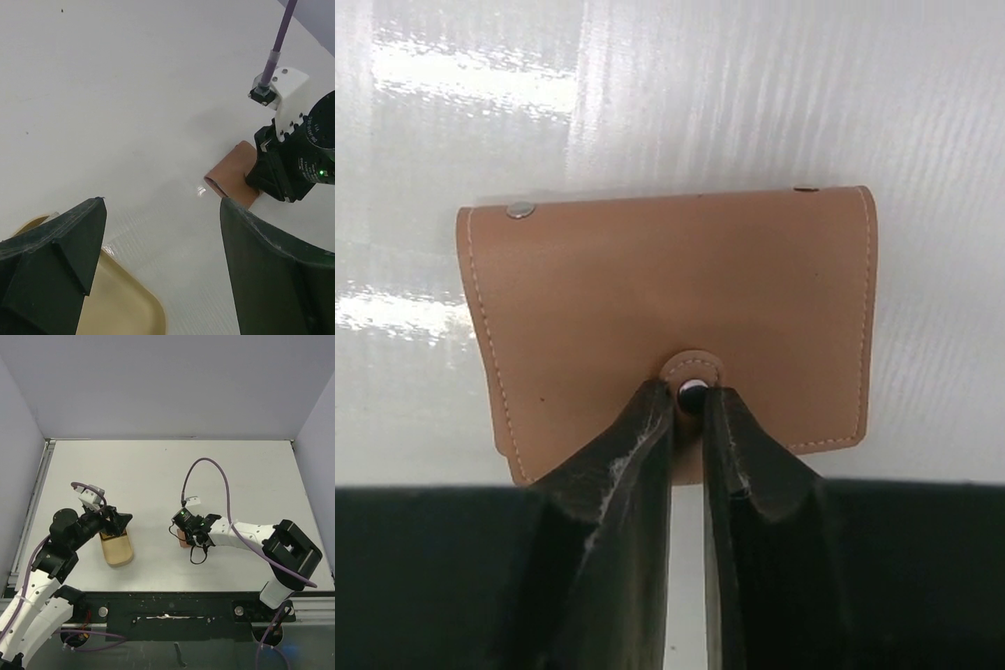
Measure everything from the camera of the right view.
Input: Tell which is farther away: the spot at pixel (x=569, y=480) or the spot at pixel (x=687, y=436).
Output: the spot at pixel (x=687, y=436)
Input: From this vantage point, how far off is the card holder at (x=674, y=316) in centimeters? Roughly is fine.
Output: 14 cm
Input: Depth reading at the spot at pixel (x=645, y=355) in centimeters? Roughly is fine.
Output: 14 cm
Input: Would the spot at pixel (x=402, y=199) be more than 6 cm from the camera in this shot?
Output: yes
